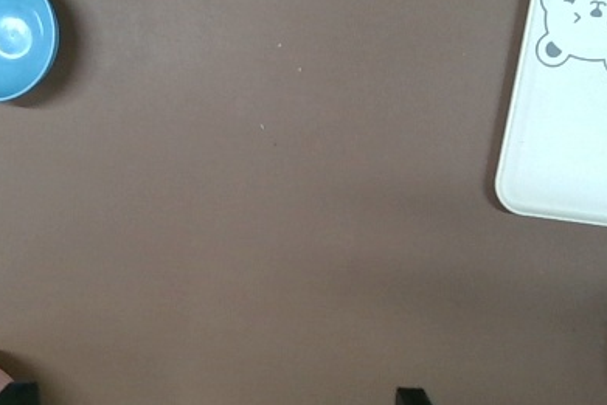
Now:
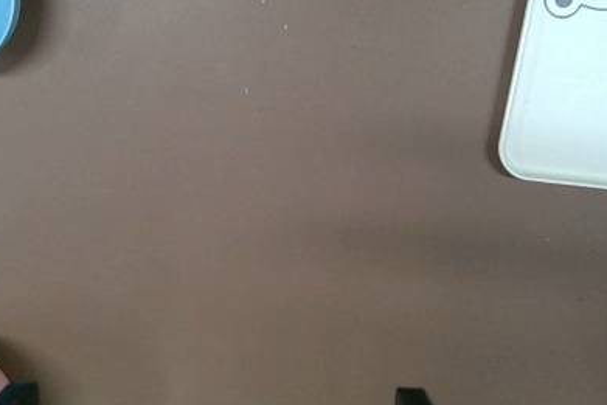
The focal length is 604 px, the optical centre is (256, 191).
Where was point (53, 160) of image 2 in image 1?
[80, 187]
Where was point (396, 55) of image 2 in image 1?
[400, 96]
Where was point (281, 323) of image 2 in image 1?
[289, 347]
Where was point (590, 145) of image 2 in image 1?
[580, 183]
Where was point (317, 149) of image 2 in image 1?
[326, 182]
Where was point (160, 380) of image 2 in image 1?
[171, 401]
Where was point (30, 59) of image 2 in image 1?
[63, 93]
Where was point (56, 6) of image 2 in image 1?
[90, 46]
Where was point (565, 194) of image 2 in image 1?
[558, 229]
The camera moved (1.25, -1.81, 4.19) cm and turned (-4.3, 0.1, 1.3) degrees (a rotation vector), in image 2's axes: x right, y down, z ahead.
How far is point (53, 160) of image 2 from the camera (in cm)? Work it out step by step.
Same point in image 1: (80, 187)
Lens distortion: small
With the camera's turn undone = (80, 187) rotated by (4.3, -0.1, -1.3) degrees = (78, 146)
Parallax in x = 78 - 53 = 25 px
Pixels from centre = 78 - 256 = -178 px
Depth = (focal length × move right - pixels from centre × move ahead) / parallax = (604 × 1.25 - (-178) × 4.19) / 25 = (755 - (-745.82)) / 25 = 1500.82 / 25 = 60.0 cm
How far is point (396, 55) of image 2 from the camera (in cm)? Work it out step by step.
Same point in image 1: (400, 96)
Lens distortion: small
With the camera's turn undone = (400, 96) rotated by (4.3, -0.1, -1.3) degrees = (398, 46)
Parallax in y = 46 - 55 = -9 px, too small to triangulate
Depth ≈ 57.4 cm
